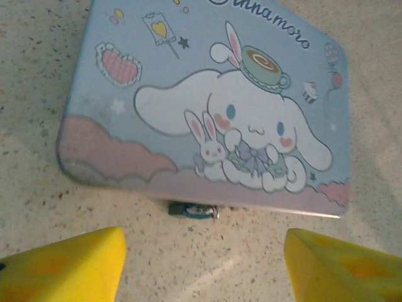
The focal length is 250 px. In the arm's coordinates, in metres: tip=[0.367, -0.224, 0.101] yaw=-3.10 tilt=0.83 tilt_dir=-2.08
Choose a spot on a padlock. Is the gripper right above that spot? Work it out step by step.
Padlock: pixel (193, 210)
Going straight down, the gripper lands at: (141, 222)
Error right in the picture ≈ 0.024 m
Error up in the picture ≈ 0.010 m
Picture right, in the arm's axes = (cos(yaw), sin(yaw)) = (cos(-3.10), sin(-3.10)) = (-0.999, -0.042)
Picture up, in the arm's axes = (-sin(yaw), cos(yaw)) = (0.042, -0.999)
Move = error right × picture right + error up × picture up = 0.024 × (-0.999, -0.042) + 0.010 × (0.042, -0.999) = (-0.024, -0.011) m
Goal = tip + move = (0.367, -0.224) + (-0.024, -0.011) = (0.343, -0.235) m
Distance to move = √((-0.024)² + (-0.011)²) = 0.026 m
Lined up (within 0.02 m)? 0.026 ≥ 0.02, so no
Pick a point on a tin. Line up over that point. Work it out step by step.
Tin: pixel (207, 94)
Going straight down, the gripper lands at: (141, 222)
Error right in the picture ≈ 0.007 m
Error up in the picture ≈ 0.066 m
Picture right, in the arm's axes = (cos(yaw), sin(yaw)) = (cos(-3.10), sin(-3.10)) = (-0.999, -0.042)
Picture up, in the arm's axes = (-sin(yaw), cos(yaw)) = (0.042, -0.999)
Move = error right × picture right + error up × picture up = 0.007 × (-0.999, -0.042) + 0.066 × (0.042, -0.999) = (-0.004, -0.066) m
Goal = tip + move = (0.367, -0.224) + (-0.004, -0.066) = (0.363, -0.290) m
Distance to move = √((-0.004)² + (-0.066)²) = 0.066 m
Lined up before moving (within 0.02 m)? 0.066 ≥ 0.02, so no
